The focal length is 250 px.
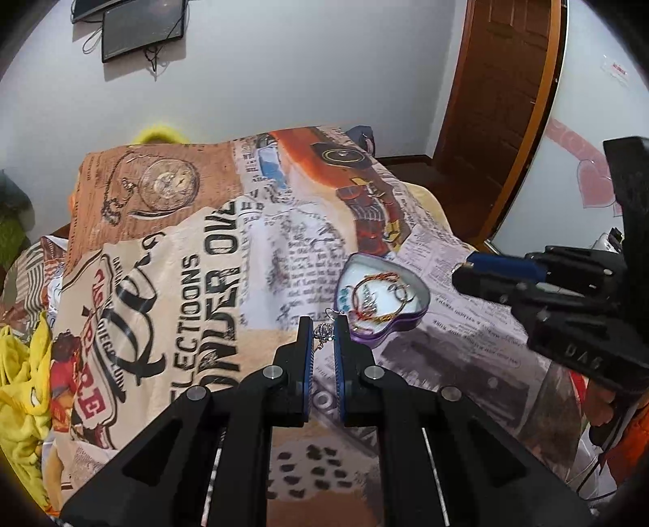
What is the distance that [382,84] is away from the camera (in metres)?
1.316

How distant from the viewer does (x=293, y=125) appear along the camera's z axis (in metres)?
1.272

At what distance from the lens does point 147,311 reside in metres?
0.212

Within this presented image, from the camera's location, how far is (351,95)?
4.229 ft

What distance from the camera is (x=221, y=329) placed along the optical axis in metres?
0.202

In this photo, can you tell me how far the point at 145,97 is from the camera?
0.737 m

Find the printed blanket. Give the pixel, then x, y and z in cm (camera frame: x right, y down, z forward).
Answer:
(183, 283), at (-15.6, 2.3, 24.0)

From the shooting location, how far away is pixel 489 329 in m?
0.236

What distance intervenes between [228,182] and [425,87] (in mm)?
1838

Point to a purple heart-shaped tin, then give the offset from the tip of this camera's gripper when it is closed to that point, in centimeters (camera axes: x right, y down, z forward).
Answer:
(405,320), offset (7.7, 2.3, 9.8)

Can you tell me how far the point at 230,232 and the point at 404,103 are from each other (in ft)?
5.922

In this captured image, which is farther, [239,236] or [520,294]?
[239,236]

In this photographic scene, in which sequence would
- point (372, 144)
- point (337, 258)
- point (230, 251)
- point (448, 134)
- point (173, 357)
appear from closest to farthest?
1. point (173, 357)
2. point (230, 251)
3. point (337, 258)
4. point (372, 144)
5. point (448, 134)

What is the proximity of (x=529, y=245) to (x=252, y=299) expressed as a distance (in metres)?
1.281

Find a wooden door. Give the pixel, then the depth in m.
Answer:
[498, 101], 1.160 m

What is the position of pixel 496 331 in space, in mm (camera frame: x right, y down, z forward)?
(200, 82, 233)

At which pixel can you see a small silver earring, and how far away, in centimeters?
[324, 330], 24.1 centimeters

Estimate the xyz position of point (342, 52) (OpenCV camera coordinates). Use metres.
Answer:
(0.100, -1.195, 1.046)

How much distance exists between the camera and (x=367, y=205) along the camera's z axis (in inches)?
16.46

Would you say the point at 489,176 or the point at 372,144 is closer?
the point at 372,144

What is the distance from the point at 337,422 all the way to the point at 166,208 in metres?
0.422
